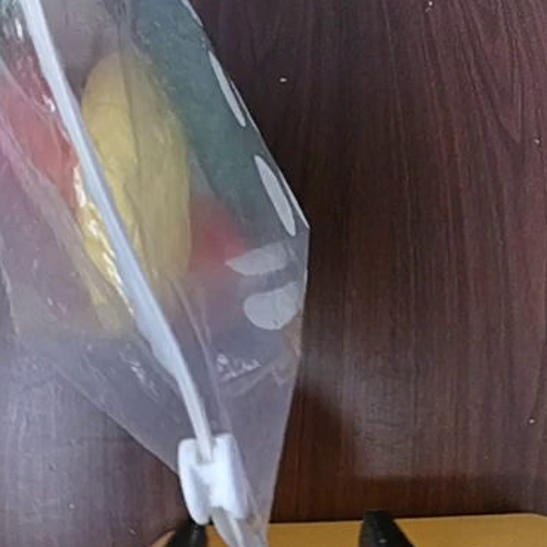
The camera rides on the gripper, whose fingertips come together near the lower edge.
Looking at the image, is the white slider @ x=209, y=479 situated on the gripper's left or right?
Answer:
Left
